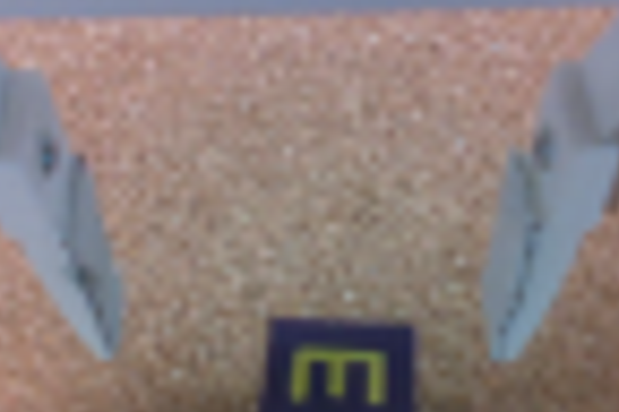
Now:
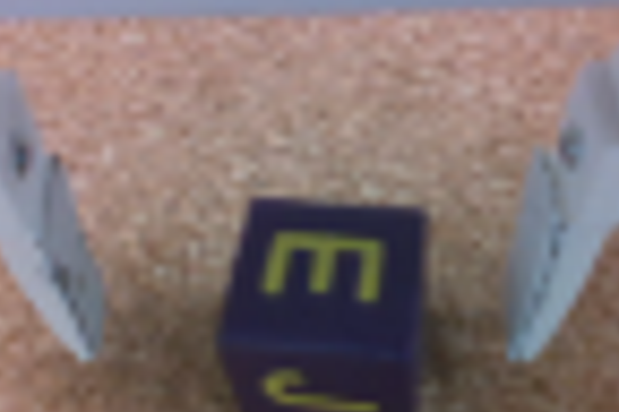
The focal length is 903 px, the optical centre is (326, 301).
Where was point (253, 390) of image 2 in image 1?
out of view
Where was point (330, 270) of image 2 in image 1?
[343, 378]
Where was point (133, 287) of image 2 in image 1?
[153, 389]
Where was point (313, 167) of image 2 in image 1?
[296, 274]
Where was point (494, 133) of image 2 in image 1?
[445, 241]
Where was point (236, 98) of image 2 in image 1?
[223, 213]
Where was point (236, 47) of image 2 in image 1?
[218, 166]
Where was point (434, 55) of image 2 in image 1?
[389, 173]
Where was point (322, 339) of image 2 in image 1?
out of view
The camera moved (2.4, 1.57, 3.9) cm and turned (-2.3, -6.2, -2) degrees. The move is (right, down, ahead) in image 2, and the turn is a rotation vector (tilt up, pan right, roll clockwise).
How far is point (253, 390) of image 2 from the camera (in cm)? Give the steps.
Same point in image 1: out of view, so can't triangulate
Depth by eye: about 17.4 cm
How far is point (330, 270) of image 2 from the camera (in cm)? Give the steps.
Same point in image 1: (343, 378)
Lens distortion: small
Corrected for the turn = (343, 378) rotated by (2.3, 6.2, 2) degrees = (439, 344)
Parallax in x = 439 - 330 = 109 px
Pixels from centre = 439 - 326 = 113 px
Depth = (focal length * move right - pixels from centre * move ahead) / parallax = (903 * 2.4 - 113 * 3.9) / 109 = (2167.2 - 440.7) / 109 = 1726.5 / 109 = 15.8 cm
